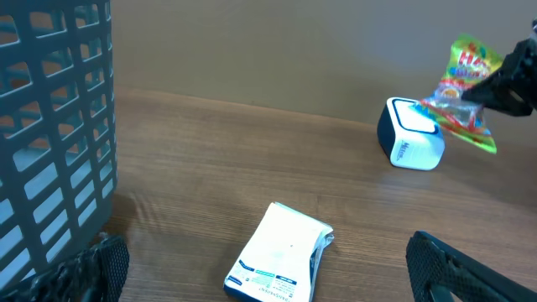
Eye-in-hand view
**Is the gripper going to be short of the grey basket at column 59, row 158 even after moving 20 centimeters in the direction it points? (yes/no)**
no

**Is the gripper going to be short of the white packet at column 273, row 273 even after moving 7 centimeters in the direction it points? (yes/no)**
yes

**What would it take, sideways and vertically, for the arm to point at the white packet, in centimetres? Reply in plain English.**
To line the gripper up with the white packet, it should move 0.4 centimeters to the right and 13.8 centimeters down.

**The grey basket, left or right of the fingertips, and how much, in centimetres? Reply in plain English.**
The left/right gap between the gripper fingers and the grey basket measures 14.6 centimeters to the left.

